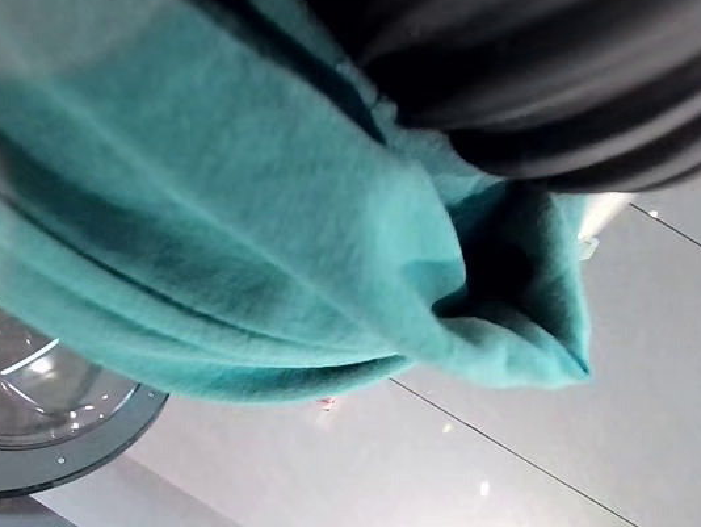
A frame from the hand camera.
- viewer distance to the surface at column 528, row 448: 87 centimetres.
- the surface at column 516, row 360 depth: 7 centimetres.
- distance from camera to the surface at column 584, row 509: 85 centimetres.
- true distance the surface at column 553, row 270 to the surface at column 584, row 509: 106 centimetres.
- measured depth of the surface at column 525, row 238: 7 centimetres.
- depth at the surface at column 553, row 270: 7 centimetres.
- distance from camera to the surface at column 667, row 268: 84 centimetres.
